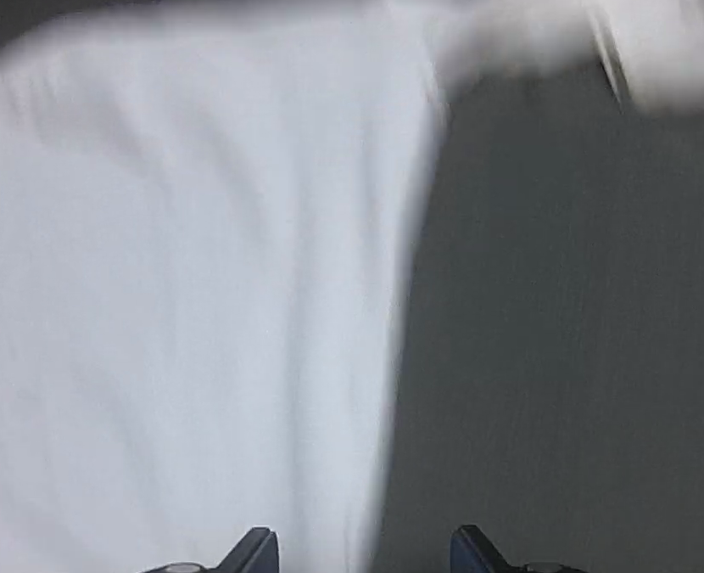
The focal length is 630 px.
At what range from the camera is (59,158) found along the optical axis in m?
0.419

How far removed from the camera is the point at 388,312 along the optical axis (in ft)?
0.967

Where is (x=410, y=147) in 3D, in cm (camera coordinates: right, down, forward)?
(3.2, -7.7, 34.3)

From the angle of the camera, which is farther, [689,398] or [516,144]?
[516,144]

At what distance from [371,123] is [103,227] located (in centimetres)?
17.1

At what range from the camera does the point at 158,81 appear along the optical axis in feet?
1.421

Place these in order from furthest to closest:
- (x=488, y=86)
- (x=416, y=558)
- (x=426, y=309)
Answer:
(x=488, y=86) → (x=426, y=309) → (x=416, y=558)

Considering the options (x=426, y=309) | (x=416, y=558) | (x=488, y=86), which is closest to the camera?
(x=416, y=558)

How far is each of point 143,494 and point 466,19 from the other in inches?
13.39

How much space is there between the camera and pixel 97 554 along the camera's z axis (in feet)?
0.859

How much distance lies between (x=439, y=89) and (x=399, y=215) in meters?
0.094

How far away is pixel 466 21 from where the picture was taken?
388mm

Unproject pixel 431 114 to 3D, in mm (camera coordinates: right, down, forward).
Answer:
(44, -99, 352)

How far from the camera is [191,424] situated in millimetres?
289

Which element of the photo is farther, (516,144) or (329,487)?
(516,144)

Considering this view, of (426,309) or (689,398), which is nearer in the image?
(689,398)

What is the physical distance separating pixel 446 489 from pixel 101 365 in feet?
0.627

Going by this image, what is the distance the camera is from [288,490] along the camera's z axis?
0.861ft

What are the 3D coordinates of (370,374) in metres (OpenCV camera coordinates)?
(0.008, 0.039, 0.281)

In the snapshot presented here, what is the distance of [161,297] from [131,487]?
10.3cm

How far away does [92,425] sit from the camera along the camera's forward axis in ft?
0.987

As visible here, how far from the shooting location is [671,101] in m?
0.324

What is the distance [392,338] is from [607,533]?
127 millimetres
